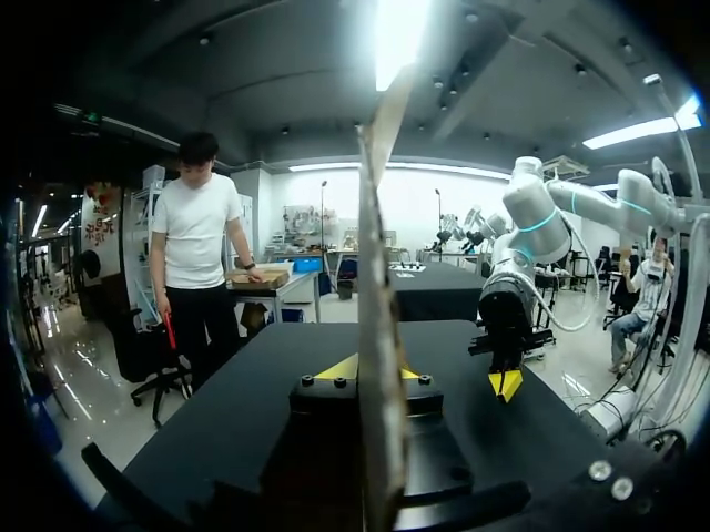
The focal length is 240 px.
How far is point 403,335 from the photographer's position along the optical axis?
2.148ft

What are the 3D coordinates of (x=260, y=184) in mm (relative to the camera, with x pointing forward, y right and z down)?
(4117, -2100, -1798)

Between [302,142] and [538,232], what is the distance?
484.1 cm

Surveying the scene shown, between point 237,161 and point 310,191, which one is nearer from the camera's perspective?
point 237,161

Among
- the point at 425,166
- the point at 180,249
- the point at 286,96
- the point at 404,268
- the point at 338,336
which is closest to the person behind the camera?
the point at 338,336

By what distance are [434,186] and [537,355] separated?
13.178ft

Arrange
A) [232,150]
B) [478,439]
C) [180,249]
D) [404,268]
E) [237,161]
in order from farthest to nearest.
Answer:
[237,161]
[232,150]
[404,268]
[180,249]
[478,439]

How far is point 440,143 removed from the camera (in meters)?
4.03

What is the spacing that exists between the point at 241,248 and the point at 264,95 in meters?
3.03

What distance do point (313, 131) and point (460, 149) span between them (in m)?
3.05

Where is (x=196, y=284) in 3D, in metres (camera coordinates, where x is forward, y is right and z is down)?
(0.914, -0.806, 0.049)

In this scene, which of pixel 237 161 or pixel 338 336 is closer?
pixel 338 336

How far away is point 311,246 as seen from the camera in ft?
15.63

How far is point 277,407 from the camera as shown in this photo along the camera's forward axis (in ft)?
1.12

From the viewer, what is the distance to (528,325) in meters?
0.28

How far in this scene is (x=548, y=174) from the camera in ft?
10.97

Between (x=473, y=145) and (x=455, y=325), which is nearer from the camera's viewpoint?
(x=455, y=325)

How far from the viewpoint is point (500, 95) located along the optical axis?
2.31 metres

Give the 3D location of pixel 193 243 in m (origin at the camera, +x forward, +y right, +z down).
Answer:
(0.853, -0.782, -0.141)

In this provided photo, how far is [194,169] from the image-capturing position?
27.55 inches

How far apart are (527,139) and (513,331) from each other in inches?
210.33

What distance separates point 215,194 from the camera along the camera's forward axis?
0.89 metres

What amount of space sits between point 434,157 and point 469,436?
4779 millimetres
